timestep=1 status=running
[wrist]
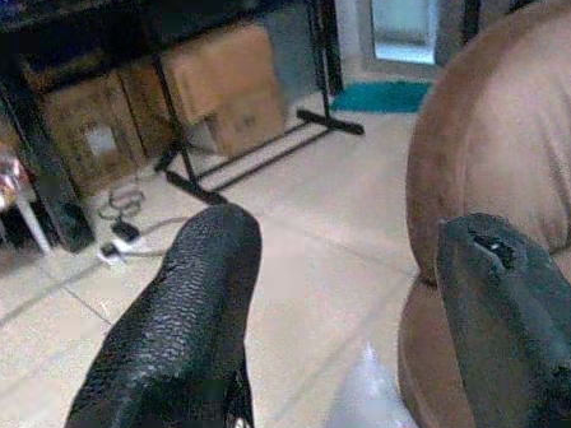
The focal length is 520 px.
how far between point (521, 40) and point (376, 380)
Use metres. 0.504
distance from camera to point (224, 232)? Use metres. 0.084
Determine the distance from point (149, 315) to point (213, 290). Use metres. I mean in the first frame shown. 0.009
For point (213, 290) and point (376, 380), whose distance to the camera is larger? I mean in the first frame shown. point (376, 380)
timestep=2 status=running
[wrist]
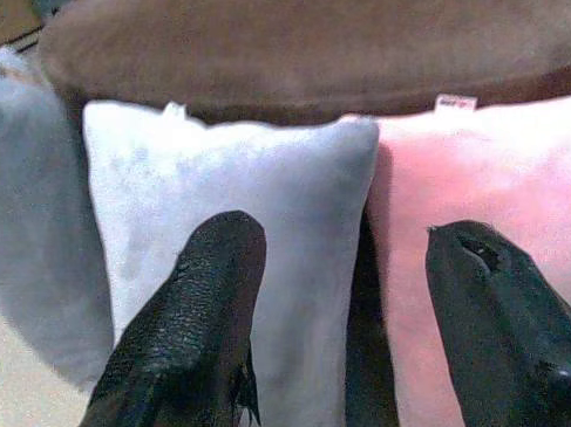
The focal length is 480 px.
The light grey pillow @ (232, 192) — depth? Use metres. 0.342
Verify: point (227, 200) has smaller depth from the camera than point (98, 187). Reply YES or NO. YES.
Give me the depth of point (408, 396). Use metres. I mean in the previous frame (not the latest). 0.653
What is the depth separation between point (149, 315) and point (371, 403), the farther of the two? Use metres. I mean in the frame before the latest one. 0.562
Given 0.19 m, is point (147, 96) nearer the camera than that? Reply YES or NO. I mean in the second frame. NO.
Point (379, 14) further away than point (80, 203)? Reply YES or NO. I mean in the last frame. NO.
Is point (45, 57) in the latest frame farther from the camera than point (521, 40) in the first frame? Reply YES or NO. NO.
